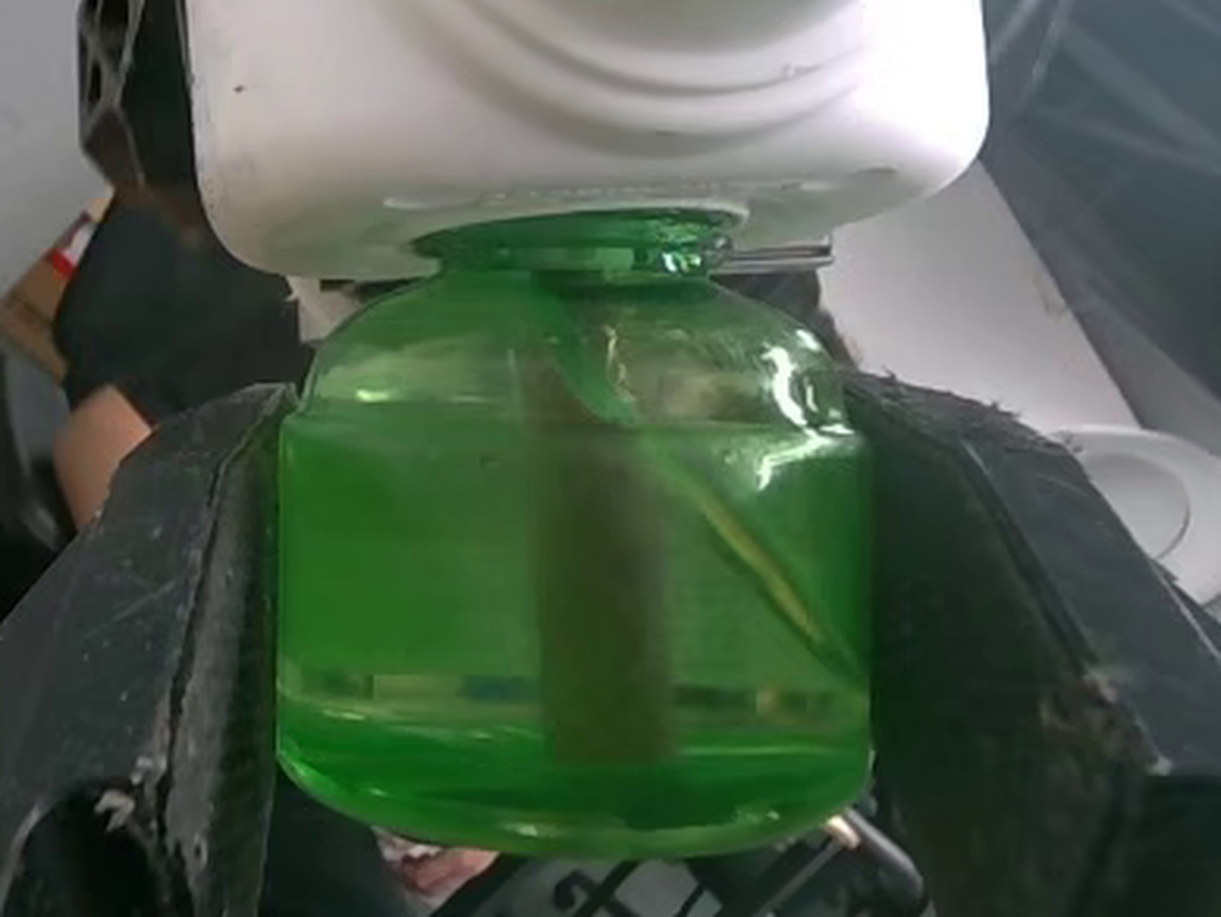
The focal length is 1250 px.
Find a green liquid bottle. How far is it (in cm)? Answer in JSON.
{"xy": [575, 466], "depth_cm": 8.1}
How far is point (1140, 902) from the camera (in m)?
0.06
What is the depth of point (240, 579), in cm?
7.8
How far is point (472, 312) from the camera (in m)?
0.09
